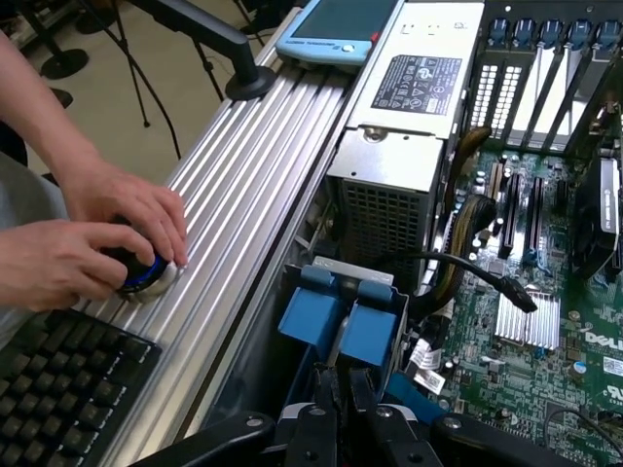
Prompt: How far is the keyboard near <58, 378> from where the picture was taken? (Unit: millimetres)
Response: About 326 mm from the camera.

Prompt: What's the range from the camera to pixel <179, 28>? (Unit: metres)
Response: Looks like 0.544 m.

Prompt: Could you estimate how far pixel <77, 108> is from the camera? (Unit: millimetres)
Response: It's 2186 mm away.

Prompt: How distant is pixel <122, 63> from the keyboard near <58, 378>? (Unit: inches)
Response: I get 103.3 in.

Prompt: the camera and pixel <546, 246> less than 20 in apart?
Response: yes

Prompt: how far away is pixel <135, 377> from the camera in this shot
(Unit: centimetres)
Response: 33.3 cm, roughly.

